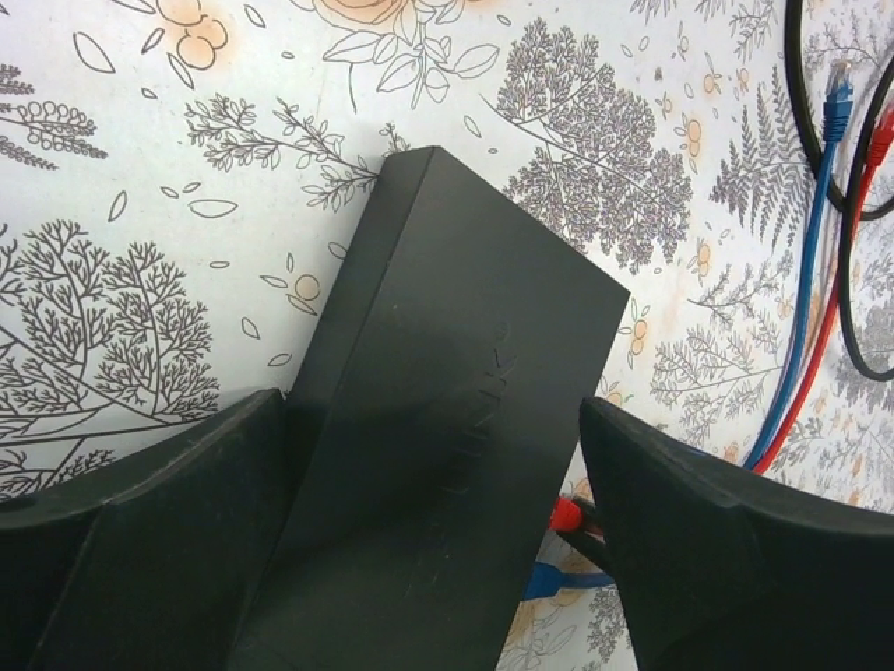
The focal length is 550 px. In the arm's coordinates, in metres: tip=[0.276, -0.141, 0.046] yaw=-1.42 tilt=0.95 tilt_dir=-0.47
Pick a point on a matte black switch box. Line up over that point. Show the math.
Matte black switch box: pixel (464, 336)
Spot straight below the gripper: (427, 405)
Error right in the picture ≈ 0.013 m
Error up in the picture ≈ 0.018 m
Picture right, in the arm's axes = (cos(yaw), sin(yaw)) = (cos(-1.42), sin(-1.42)) = (0.150, -0.989)
Picture up, in the arm's axes = (-sin(yaw), cos(yaw)) = (0.989, 0.150)
Move = error right · picture right + error up · picture up = 0.013 · (0.150, -0.989) + 0.018 · (0.989, 0.150) = (0.020, -0.010) m
Goal = tip + move = (0.276, -0.141) + (0.020, -0.010) = (0.296, -0.151) m
Distance to move = √(0.020² + (-0.010)²) = 0.022 m
Lined up before moving (within 0.02 m)? 0.022 ≥ 0.02, so no
